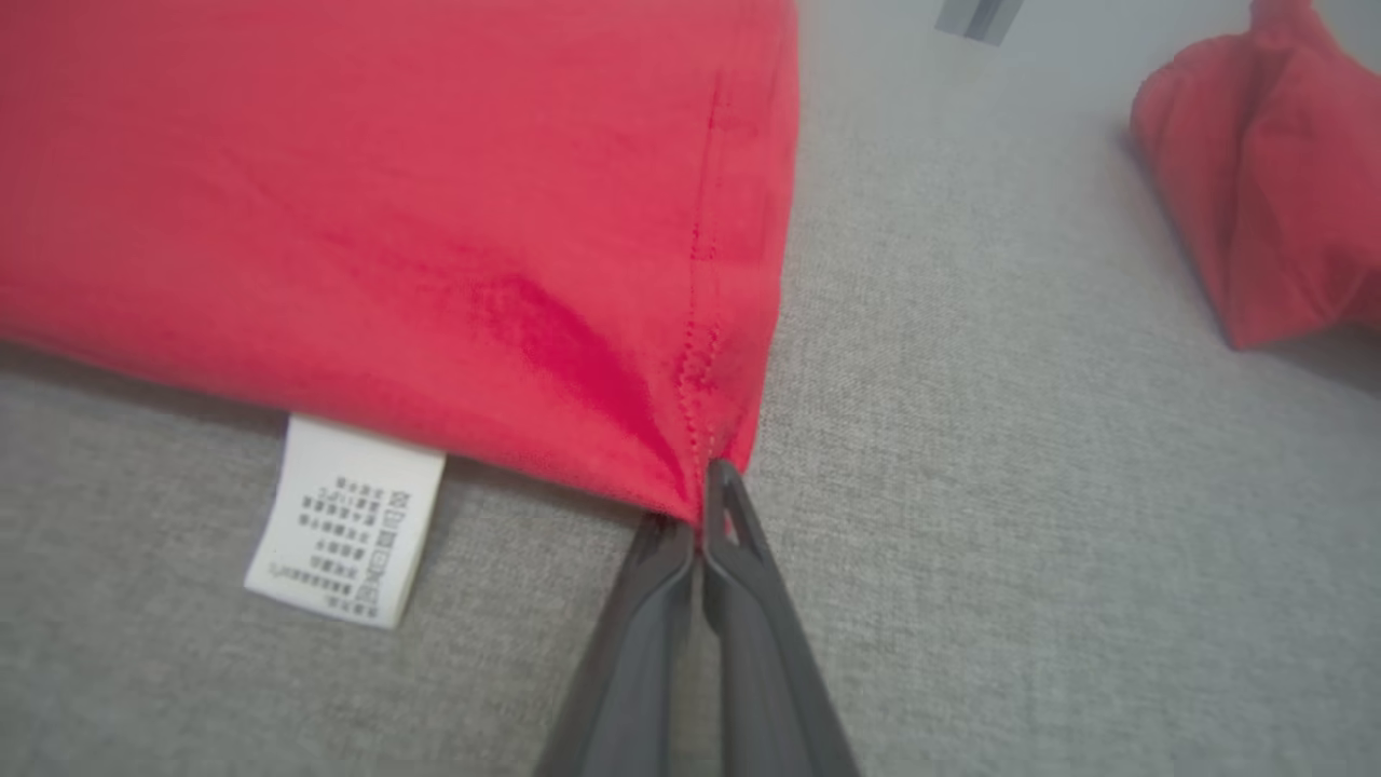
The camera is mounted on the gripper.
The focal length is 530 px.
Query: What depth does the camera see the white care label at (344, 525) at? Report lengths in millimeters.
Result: 86 millimeters
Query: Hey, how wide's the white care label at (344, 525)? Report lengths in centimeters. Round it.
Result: 3 centimeters
